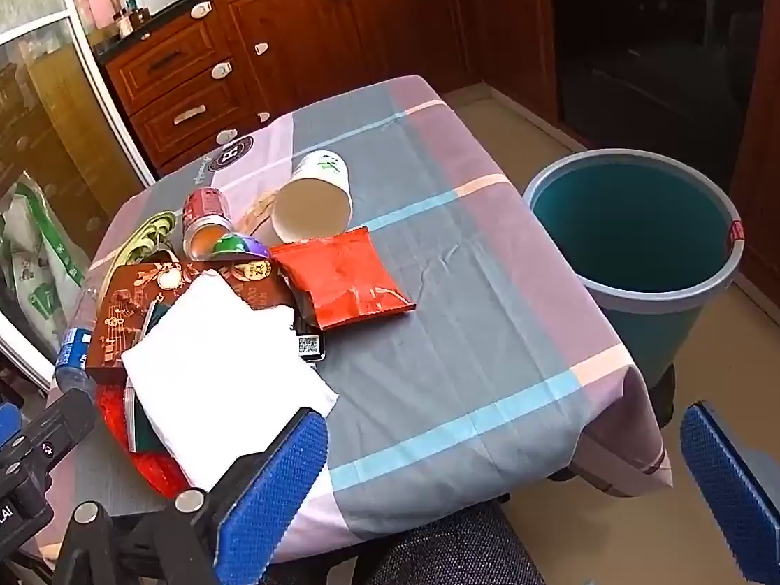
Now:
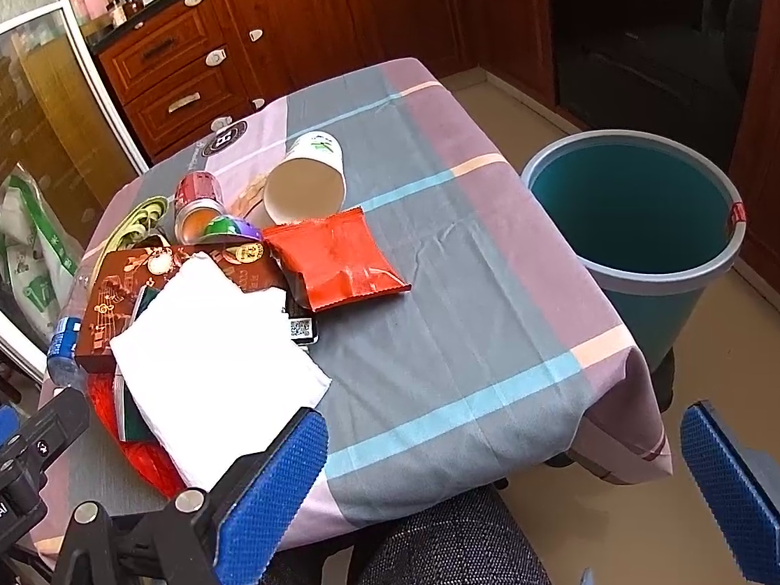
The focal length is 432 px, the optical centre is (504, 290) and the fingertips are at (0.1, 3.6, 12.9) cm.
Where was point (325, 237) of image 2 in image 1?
[332, 256]
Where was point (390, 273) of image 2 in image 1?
[395, 293]
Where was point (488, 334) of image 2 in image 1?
[492, 352]
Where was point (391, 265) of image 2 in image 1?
[396, 285]
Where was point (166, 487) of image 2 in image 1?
[172, 493]
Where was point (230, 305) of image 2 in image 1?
[239, 321]
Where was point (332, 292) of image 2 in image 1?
[339, 311]
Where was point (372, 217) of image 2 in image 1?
[379, 236]
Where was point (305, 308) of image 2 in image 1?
[312, 326]
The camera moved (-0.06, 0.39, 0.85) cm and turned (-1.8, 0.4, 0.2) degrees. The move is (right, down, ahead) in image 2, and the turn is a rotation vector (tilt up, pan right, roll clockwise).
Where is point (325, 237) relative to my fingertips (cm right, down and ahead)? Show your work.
Match in image 1: (332, 256)
Lens distortion: small
With the camera's turn undone = (332, 256) rotated by (1.8, -0.4, -0.2) degrees = (328, 243)
Disparity in y = 243 − 237 = 6 px, too small to triangulate
Depth by eye ≈ 29.2 cm
Right of the camera ≈ -13.0 cm
Down from the camera ≈ -3.8 cm
Offset = (right, down, depth) − fingertips = (-13.0, -3.8, 29.2) − (0.1, 3.6, 12.9) = (-13.1, -7.4, 16.3) cm
Would closing now pinch that exact spot? no
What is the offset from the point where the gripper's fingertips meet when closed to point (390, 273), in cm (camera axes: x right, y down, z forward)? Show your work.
Match in image 1: (395, 293)
Lens distortion: small
With the camera's turn undone = (395, 293) rotated by (1.8, -0.4, -0.2) degrees = (392, 280)
Disparity in y = 280 − 273 = 7 px, too small to triangulate
Depth by eye ≈ 28.4 cm
Right of the camera ≈ -7.7 cm
Down from the camera ≈ -1.1 cm
Offset = (right, down, depth) − fingertips = (-7.7, -1.1, 28.4) − (0.1, 3.6, 12.9) = (-7.8, -4.7, 15.5) cm
Would closing now pinch that exact spot? no
